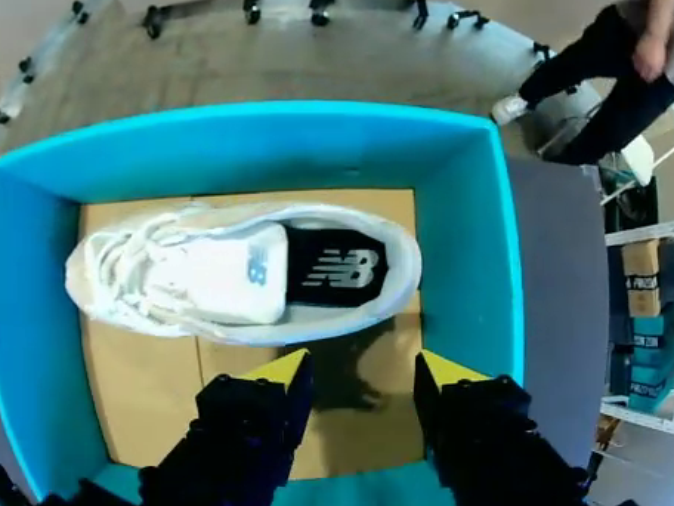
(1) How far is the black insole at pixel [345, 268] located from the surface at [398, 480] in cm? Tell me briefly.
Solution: Roughly 21.6 cm.
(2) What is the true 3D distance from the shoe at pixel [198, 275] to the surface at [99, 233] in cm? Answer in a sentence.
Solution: It comes to 8.8 cm.
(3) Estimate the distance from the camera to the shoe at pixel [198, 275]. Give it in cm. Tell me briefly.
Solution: Estimated at 17.5 cm.
